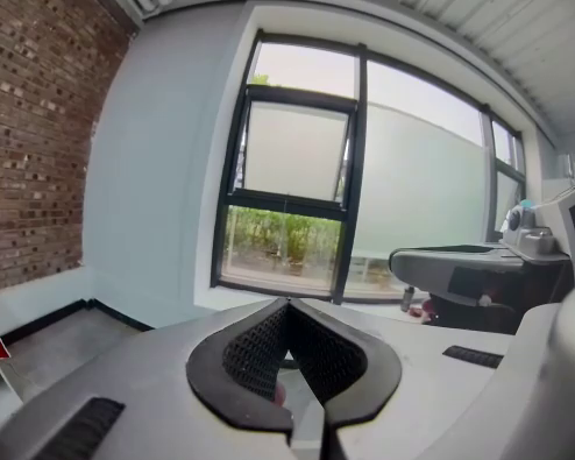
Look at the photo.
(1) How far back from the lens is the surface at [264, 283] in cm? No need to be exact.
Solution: The camera is 130 centimetres from the surface at [264, 283].
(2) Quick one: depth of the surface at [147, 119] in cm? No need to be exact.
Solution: About 83 centimetres.
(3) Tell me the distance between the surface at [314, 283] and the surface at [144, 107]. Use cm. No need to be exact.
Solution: My estimate is 177 centimetres.
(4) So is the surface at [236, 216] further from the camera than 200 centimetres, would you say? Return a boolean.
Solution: False
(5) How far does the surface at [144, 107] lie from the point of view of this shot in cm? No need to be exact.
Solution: 81 centimetres or so.
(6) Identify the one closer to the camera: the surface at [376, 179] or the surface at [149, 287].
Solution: Looks like the surface at [149, 287].
